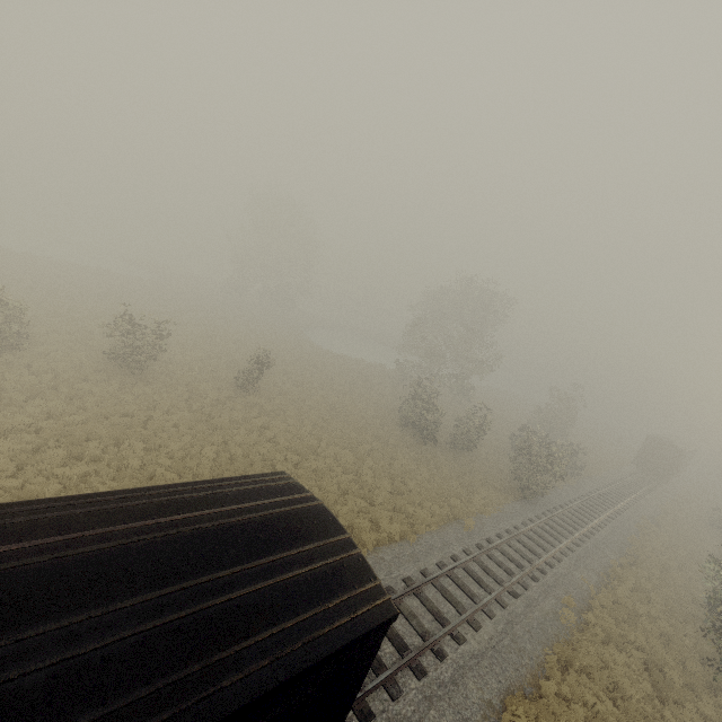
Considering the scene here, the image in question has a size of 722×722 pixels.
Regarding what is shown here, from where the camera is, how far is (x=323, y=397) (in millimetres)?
28156

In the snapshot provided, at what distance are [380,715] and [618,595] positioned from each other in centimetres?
1506

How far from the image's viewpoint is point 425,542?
50.5 ft

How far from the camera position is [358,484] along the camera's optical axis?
60.8 feet

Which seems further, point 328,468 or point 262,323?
point 262,323

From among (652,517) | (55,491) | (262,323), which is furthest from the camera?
(262,323)

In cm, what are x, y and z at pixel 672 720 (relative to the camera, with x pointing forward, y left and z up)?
(1145, -990, -1140)

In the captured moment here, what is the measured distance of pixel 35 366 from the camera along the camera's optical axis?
57.2ft

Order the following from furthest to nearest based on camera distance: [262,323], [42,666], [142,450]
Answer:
1. [262,323]
2. [142,450]
3. [42,666]

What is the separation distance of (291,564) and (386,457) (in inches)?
720

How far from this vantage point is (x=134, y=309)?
32562 mm

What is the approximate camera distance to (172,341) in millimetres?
28297

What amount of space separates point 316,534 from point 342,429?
18.3m

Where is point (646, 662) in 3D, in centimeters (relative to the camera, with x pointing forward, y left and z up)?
(1394, -1104, -1165)

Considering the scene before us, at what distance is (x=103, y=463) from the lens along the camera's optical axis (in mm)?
13391

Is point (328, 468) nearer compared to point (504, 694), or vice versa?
point (504, 694)

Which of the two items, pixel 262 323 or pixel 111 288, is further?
pixel 262 323

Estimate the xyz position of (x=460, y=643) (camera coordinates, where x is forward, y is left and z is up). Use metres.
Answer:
(10.90, -3.01, -8.53)
